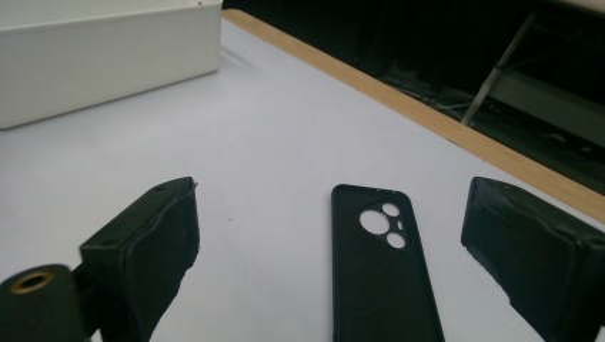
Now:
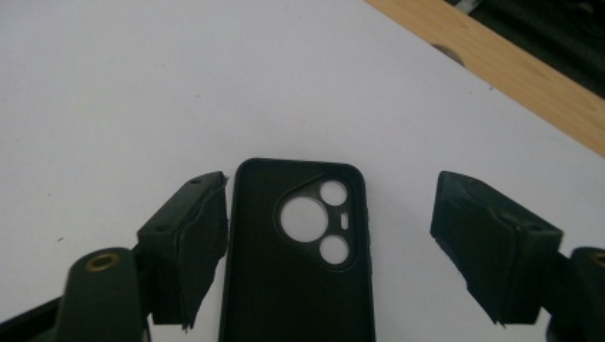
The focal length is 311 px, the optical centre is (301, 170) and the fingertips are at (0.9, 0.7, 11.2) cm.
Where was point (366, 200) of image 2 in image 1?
[414, 213]
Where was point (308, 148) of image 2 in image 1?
[372, 184]
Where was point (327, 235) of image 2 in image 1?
[390, 232]
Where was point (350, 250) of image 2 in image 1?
[406, 241]
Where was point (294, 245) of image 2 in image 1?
[371, 235]
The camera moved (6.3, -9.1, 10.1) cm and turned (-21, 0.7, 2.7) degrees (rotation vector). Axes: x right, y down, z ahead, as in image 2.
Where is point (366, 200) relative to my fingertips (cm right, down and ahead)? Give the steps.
Same point in image 1: (414, 213)
Lens distortion: small
With the camera's turn undone = (414, 213) rotated by (21, -0.7, -2.7) degrees = (411, 92)
Parallax in y = 92 - 200 = -108 px
Pixels from centre = 92 - 170 = -78 px
Depth = (focal length * move down - pixels from centre * move ahead) / parallax = (311 * (-9.1) - (-78) * 10.1) / (-108) = (-2830.1 - (-787.8)) / (-108) = -2042.3 / (-108) = 18.9 cm
Right of the camera = (x - centre x) * depth / focal length = (366 - 301) * 18.9 / 311 = 4.0 cm
Down from the camera = (y - centre y) * depth / focal length = (200 - 170) * 18.9 / 311 = 1.8 cm
Offset = (right, down, depth) - fingertips = (4.0, 1.8, 18.9) - (0.9, 0.7, 11.2) = (3.1, 1.1, 7.7) cm
Between the fingers? no
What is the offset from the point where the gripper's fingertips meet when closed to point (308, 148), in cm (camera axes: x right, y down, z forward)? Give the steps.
Same point in image 1: (372, 184)
Lens distortion: small
With the camera's turn undone = (372, 184) rotated by (21, -0.7, -2.7) degrees = (370, 63)
Parallax in y = 63 - 148 = -85 px
Pixels from centre = 63 - 170 = -107 px
Depth = (focal length * move down - pixels from centre * move ahead) / parallax = (311 * (-9.1) - (-107) * 10.1) / (-85) = (-2830.1 - (-1080.7)) / (-85) = -1749.4 / (-85) = 20.6 cm
Right of the camera = (x - centre x) * depth / focal length = (308 - 301) * 20.6 / 311 = 0.5 cm
Down from the camera = (y - centre y) * depth / focal length = (148 - 170) * 20.6 / 311 = -1.5 cm
Offset = (right, down, depth) - fingertips = (0.5, -1.5, 20.6) - (0.9, 0.7, 11.2) = (-0.4, -2.2, 9.4) cm
Between the fingers? no
